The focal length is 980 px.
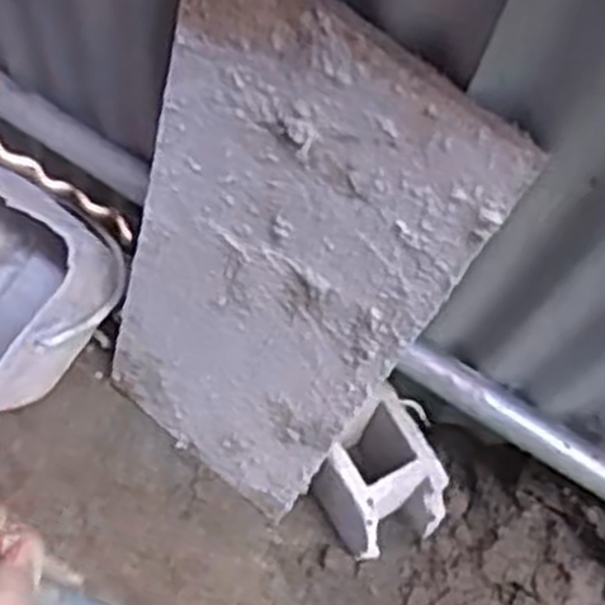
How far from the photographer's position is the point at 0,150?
1.537 meters

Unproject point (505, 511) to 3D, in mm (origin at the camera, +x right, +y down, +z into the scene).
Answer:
(265, 274, 1276)

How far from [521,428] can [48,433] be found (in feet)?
2.157

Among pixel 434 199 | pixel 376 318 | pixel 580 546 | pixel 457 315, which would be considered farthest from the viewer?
pixel 580 546

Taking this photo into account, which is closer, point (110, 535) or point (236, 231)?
point (236, 231)

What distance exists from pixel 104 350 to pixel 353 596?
497 mm

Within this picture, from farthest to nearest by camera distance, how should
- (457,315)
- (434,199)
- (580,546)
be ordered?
(580,546)
(457,315)
(434,199)

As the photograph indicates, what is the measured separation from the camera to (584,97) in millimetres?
733

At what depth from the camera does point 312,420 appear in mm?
1142

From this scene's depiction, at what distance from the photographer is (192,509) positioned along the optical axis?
1362 mm

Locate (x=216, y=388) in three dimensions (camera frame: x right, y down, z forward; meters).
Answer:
(-0.109, 0.109, 1.227)

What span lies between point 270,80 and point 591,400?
1.694 ft

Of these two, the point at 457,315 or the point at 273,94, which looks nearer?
the point at 273,94

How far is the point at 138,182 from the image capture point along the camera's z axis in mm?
1210

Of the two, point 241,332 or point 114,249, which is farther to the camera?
point 114,249

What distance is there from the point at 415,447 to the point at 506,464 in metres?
0.159

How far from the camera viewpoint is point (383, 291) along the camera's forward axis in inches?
36.02

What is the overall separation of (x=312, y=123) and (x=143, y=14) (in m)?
0.256

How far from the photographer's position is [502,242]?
36.92 inches

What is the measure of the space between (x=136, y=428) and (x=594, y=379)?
659mm

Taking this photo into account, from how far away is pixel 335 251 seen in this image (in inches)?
36.09

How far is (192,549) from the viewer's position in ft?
4.414

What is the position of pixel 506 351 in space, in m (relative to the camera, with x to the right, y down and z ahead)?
(0.226, 0.056, 1.093)
